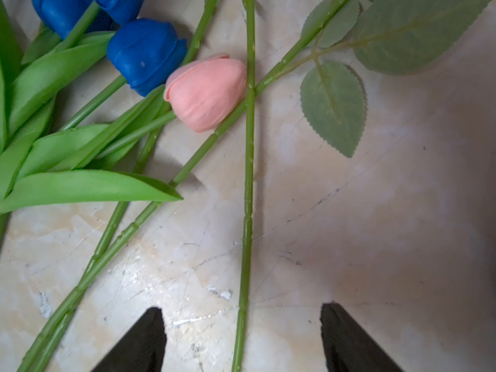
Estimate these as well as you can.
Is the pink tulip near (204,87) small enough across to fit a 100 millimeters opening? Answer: yep
